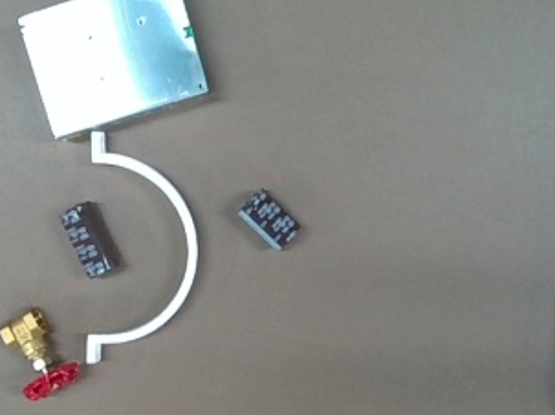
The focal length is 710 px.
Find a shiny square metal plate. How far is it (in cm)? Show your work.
Pixel: (114, 52)
Edges: (37, 79), (191, 30)
Size in the image = √((191 − 37)² + (79 − 30)²) = 162 px
True size ≈ 12.8 cm
Depth = focal length × true size / size in the image = 710 × 12.8 / 162 = 56.1 cm
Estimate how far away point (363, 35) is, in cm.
58.9
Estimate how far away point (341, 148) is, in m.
0.602
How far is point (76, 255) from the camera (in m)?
0.624
